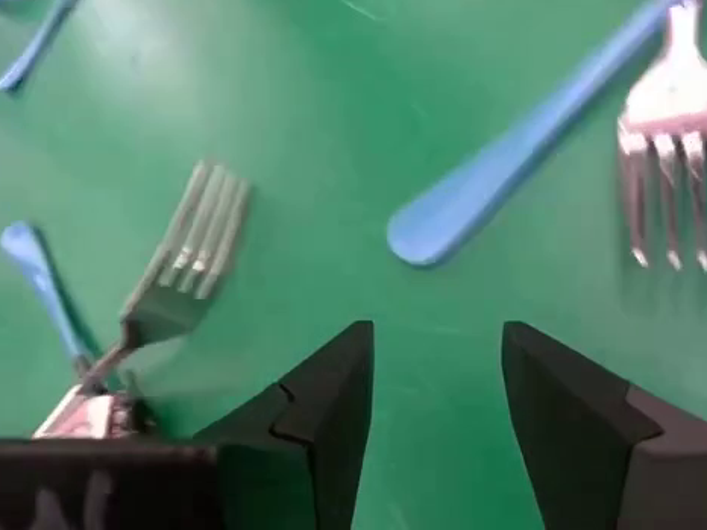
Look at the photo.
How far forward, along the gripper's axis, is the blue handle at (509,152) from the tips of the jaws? 5.3 cm
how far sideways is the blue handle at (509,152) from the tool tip 2.4 cm to the right
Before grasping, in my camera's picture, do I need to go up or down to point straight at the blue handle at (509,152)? up
